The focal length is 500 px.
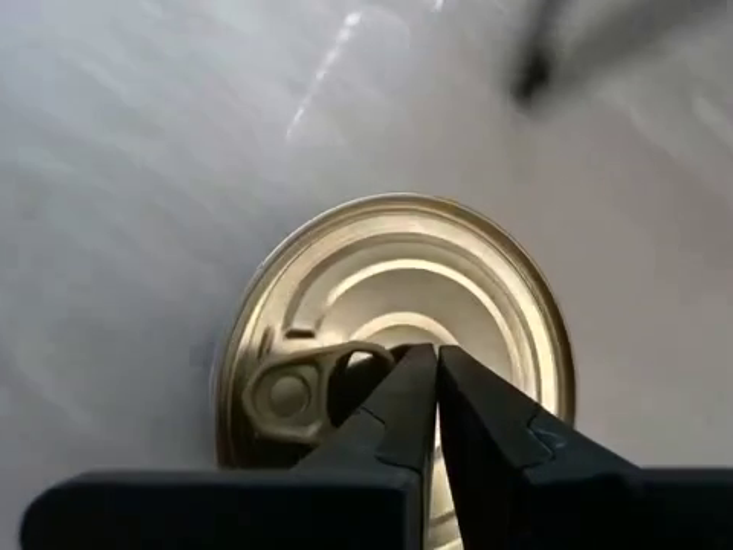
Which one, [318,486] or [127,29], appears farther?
[127,29]

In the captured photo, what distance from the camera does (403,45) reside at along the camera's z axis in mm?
154

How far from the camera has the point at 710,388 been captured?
187mm

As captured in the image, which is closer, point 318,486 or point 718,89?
point 318,486

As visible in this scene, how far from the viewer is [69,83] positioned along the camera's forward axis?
11.9cm

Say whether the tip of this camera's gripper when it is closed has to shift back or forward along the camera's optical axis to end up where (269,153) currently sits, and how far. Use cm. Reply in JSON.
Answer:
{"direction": "forward", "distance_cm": 2.6}

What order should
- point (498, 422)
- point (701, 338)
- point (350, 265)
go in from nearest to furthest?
point (498, 422), point (350, 265), point (701, 338)

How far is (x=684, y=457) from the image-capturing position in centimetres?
17.8

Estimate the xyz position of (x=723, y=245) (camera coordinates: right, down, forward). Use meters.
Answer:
(0.150, -0.013, 0.200)

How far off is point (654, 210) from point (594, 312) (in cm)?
5.3

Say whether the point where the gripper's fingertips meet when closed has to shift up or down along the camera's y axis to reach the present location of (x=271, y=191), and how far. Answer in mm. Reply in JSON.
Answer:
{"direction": "up", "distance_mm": 42}

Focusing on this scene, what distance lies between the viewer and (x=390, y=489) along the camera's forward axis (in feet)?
0.112

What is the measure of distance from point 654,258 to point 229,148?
0.158m

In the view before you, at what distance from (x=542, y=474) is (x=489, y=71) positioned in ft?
0.476

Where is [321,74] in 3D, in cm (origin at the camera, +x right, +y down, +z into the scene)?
(-1.3, -5.8, 14.3)

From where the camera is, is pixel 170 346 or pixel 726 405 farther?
pixel 726 405

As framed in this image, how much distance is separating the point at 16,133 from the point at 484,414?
11.7 cm

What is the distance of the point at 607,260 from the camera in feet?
0.573

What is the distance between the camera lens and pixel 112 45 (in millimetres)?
124

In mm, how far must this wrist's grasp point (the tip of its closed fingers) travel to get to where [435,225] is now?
33

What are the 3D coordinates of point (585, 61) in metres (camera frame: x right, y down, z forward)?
(0.083, -0.080, 0.183)

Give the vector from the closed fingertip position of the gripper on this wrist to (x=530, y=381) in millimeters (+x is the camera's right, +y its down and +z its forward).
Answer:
(24, 5, 7)

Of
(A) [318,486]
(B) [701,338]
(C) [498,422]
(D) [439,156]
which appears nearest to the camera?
(A) [318,486]

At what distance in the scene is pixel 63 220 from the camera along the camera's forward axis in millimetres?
115

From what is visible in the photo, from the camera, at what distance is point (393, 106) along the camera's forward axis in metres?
0.150

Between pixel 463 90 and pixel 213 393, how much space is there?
119mm
